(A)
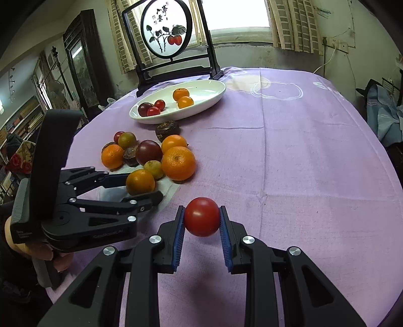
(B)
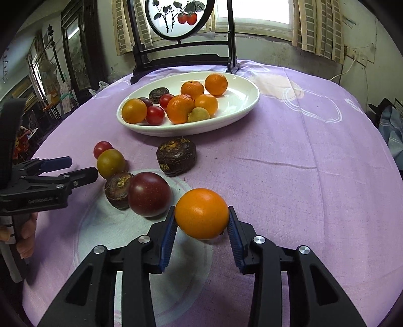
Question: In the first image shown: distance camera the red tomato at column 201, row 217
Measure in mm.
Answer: 104 millimetres.

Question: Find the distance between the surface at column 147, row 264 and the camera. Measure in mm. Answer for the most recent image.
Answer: 61 millimetres.

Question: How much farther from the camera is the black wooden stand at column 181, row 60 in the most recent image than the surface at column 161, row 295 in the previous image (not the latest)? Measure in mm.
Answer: 313 millimetres.

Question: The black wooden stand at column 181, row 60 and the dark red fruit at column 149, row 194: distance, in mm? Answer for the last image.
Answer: 490 millimetres.

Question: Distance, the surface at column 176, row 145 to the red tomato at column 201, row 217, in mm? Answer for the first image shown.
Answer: 133 millimetres.

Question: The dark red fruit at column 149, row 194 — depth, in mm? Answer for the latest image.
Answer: 119 millimetres.

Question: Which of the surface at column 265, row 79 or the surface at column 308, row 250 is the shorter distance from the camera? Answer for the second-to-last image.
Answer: The surface at column 308, row 250.

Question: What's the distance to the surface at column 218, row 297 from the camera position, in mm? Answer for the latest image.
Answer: 91 millimetres.

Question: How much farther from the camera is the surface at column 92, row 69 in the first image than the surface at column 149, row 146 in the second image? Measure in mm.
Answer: 829 millimetres.

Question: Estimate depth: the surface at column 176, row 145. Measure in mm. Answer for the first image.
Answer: 213 millimetres.

